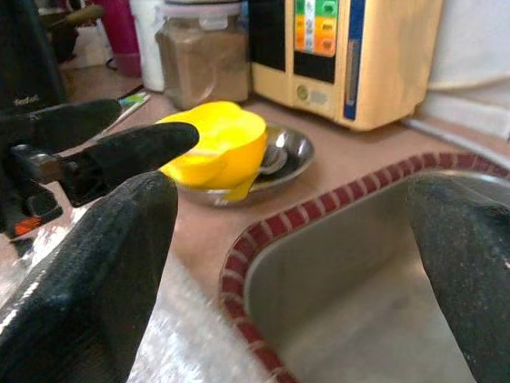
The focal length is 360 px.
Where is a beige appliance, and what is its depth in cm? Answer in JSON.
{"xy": [345, 28], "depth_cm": 38.3}
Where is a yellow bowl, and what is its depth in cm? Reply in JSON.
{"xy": [232, 132], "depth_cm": 37.0}
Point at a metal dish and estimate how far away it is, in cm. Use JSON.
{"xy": [284, 137], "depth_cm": 38.9}
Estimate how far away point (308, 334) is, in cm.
36.5
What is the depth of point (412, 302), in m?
0.419
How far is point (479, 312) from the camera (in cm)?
6.8
